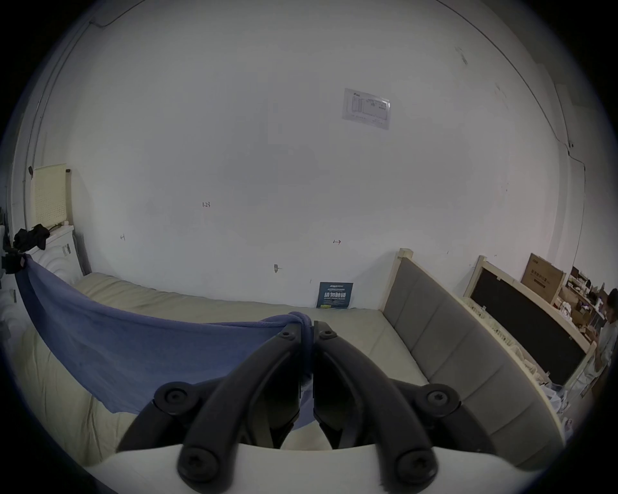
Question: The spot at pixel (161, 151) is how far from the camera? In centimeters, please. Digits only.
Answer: 60.3

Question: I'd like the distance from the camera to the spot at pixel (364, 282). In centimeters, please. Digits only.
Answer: 93.2

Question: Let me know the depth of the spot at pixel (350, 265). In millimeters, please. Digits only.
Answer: 888

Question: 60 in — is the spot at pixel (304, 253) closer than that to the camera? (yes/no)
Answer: Yes

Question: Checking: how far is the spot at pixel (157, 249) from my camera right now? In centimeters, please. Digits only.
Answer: 76.0

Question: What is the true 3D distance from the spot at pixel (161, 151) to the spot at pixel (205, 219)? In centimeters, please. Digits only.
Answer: 43.1

